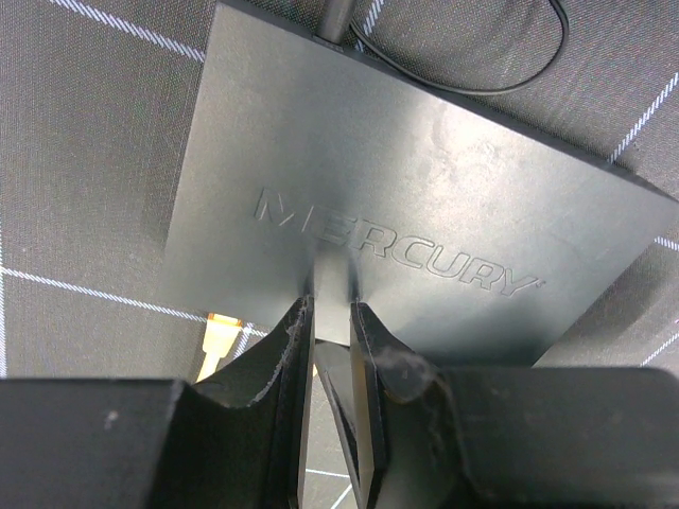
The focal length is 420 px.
camera distance: the spot at (300, 259) less than the spot at (379, 142)? True or false?
False
Camera-to-spot at (553, 68) range? Round it.
Somewhere near 14 centimetres.
What's the distance from my viewpoint to the spot at (307, 348)? Round it.
11 centimetres, roughly.
Is the spot at (457, 330) more remote from the camera than the spot at (330, 220)? True or false?
True
What is the distance between the spot at (183, 75) and the spot at (330, 220), measured point to point? Round it.
About 6 centimetres.
